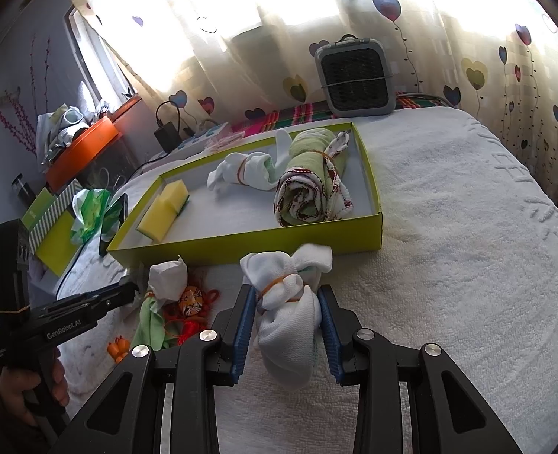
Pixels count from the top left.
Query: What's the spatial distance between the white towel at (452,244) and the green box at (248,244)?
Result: Looks like 144 millimetres.
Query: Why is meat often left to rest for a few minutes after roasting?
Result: Resting lets the juices settle back through the meat, so less runs out when it is cut.
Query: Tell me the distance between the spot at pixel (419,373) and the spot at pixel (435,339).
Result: It's about 50 millimetres.
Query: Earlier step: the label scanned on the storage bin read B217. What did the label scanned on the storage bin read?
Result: B217
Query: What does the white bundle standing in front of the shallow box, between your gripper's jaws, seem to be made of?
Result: It seems to be made of soft cloth.
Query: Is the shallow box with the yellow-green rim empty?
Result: No, there are several things inside it.
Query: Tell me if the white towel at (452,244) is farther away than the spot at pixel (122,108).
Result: No
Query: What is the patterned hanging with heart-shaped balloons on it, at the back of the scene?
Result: It looks like a light-coloured curtain.
